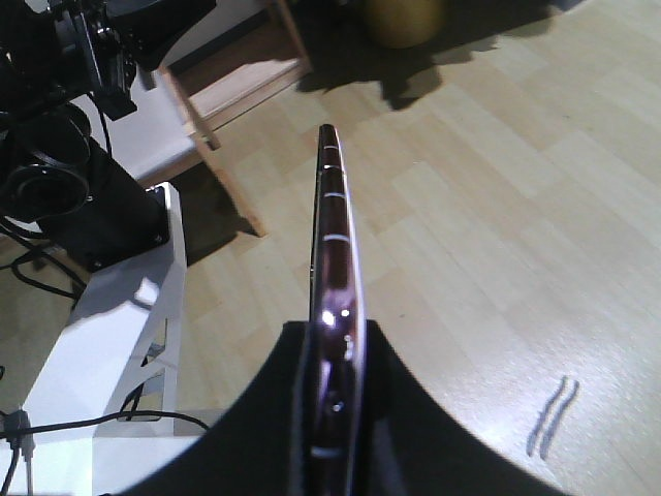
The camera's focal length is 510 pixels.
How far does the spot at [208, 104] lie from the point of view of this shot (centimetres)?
178 cm
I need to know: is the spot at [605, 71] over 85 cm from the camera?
Yes
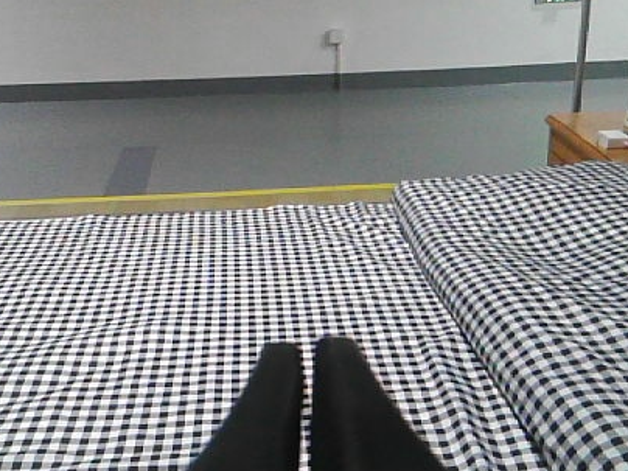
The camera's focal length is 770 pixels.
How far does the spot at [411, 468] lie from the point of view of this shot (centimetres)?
8 cm
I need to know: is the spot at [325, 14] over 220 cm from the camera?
Yes
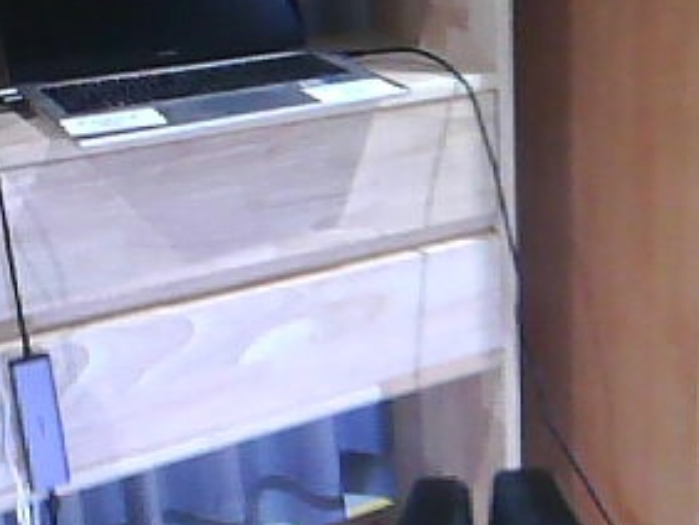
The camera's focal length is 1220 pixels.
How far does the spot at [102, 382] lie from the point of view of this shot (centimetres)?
114 cm
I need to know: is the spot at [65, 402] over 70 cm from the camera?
Yes
